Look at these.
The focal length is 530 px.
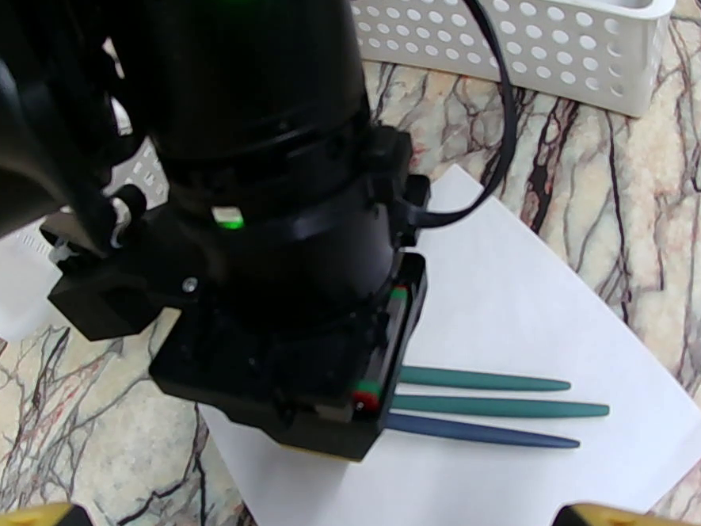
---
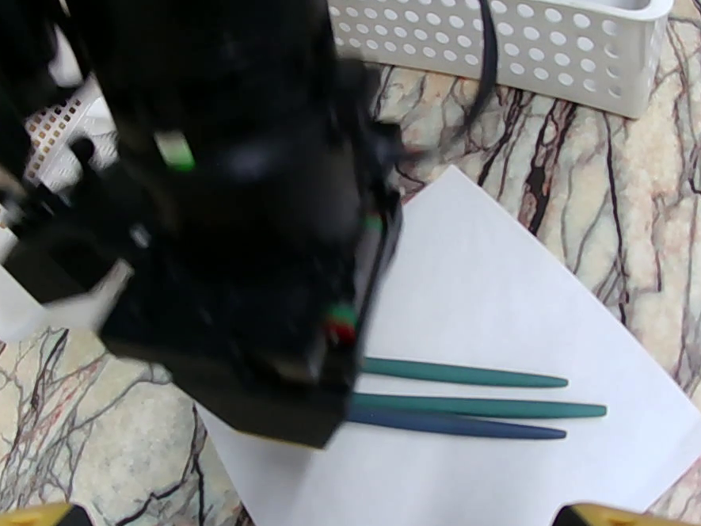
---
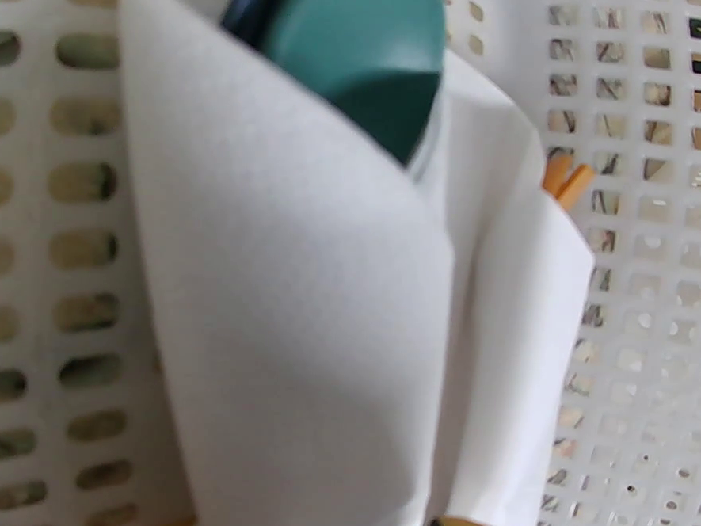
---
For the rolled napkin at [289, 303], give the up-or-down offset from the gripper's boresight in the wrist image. Up 2.1 inches
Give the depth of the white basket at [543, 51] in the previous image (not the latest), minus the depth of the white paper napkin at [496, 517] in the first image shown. 1.5 inches
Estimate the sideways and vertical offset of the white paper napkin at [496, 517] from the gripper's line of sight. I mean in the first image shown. Right 3.2 inches, down 3.9 inches
